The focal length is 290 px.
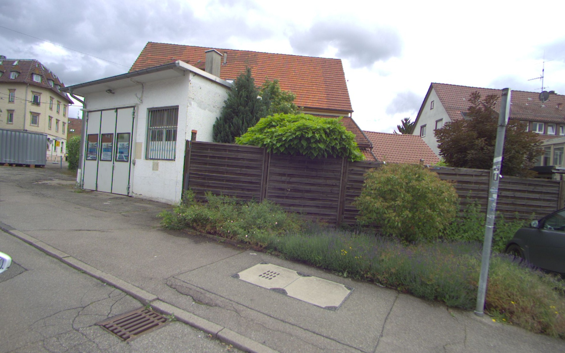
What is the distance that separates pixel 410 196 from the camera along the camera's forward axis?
5.84 meters

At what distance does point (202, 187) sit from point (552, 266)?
691 cm

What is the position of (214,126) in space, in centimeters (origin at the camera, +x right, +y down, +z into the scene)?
(-251, -199, 1046)

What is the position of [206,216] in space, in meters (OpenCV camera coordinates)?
(-1.63, 0.65, 6.09)

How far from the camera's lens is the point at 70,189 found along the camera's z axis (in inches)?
481

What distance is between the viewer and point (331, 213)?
6944 millimetres

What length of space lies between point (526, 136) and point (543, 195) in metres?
1.61

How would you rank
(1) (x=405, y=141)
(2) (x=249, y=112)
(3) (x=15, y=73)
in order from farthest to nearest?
(3) (x=15, y=73), (1) (x=405, y=141), (2) (x=249, y=112)

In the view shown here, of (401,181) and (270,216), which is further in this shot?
(270,216)

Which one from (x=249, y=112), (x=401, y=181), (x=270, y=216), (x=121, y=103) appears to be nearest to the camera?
(x=401, y=181)

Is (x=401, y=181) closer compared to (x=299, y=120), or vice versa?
(x=401, y=181)

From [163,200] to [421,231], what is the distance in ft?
26.2

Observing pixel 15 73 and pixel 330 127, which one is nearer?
pixel 330 127

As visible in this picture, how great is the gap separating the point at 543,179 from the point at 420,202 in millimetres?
5646

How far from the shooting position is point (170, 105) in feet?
32.3

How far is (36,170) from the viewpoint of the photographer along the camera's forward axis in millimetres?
18727

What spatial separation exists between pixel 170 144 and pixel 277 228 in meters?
5.97

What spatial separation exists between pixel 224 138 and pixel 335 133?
4926mm

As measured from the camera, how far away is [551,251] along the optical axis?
5096 mm

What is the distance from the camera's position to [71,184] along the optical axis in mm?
13242

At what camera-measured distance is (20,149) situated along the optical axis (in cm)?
1876

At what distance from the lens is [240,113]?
10.4 meters

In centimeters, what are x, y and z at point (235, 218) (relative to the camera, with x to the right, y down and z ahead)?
(-99, 69, 604)
